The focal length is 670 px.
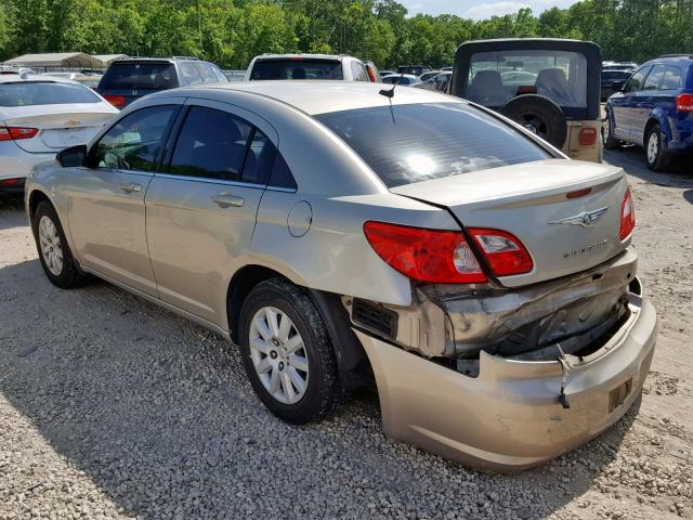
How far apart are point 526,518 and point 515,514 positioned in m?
0.05

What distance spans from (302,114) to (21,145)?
572 centimetres

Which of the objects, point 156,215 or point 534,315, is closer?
point 534,315

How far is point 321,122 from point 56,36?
74.9 m

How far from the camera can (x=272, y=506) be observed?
9.19 ft

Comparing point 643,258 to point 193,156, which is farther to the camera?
point 643,258

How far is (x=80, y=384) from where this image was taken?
388cm

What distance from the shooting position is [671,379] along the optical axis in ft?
12.4

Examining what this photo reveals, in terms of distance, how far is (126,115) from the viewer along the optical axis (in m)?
4.60

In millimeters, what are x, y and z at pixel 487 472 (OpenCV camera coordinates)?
(623, 938, 2955)

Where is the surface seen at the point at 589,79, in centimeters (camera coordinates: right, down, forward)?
(259, -192, 713)

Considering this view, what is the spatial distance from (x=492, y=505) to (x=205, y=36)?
204ft

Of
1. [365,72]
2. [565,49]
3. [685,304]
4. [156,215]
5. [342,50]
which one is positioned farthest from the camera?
[342,50]

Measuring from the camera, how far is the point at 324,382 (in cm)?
311

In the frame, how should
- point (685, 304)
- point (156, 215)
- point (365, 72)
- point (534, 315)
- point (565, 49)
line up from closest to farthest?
1. point (534, 315)
2. point (156, 215)
3. point (685, 304)
4. point (565, 49)
5. point (365, 72)

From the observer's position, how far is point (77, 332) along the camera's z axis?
15.2 feet

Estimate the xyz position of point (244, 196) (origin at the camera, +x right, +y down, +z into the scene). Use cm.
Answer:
(-52, -32, 342)

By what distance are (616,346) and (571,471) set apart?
595mm

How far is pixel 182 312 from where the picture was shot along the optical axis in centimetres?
409

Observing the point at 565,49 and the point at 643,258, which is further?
the point at 565,49

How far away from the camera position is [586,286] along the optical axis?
9.86 feet

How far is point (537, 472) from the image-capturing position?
2986 mm

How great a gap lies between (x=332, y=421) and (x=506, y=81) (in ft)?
17.1
